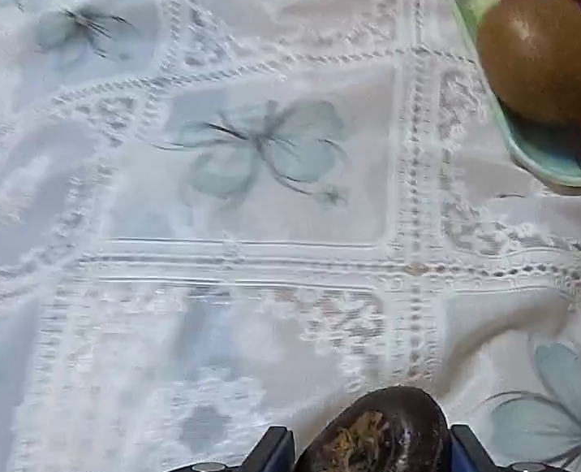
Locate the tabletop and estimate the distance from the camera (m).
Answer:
(220, 274), 0.221 m

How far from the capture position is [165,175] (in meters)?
0.248

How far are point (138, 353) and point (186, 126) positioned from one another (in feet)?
0.360

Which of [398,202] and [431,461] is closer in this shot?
[431,461]

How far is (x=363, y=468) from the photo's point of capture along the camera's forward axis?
12.9cm

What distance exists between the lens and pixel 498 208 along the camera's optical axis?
231 millimetres

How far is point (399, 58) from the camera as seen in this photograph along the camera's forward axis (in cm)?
27.6

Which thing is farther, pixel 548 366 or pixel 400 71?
pixel 400 71

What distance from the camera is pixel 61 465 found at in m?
0.192

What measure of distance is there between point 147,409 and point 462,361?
0.108 meters

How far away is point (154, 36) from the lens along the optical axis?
333mm

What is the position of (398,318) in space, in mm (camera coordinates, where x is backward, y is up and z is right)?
(-201, -28, 36)

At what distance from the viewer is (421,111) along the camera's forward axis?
25.7 cm

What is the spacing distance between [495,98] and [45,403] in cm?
22.5

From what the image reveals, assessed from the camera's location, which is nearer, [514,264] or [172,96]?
[514,264]

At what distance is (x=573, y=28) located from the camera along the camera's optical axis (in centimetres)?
22.9

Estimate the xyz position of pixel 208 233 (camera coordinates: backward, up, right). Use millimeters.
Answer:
(-231, 1, -31)

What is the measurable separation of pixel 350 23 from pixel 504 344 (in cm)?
18.0
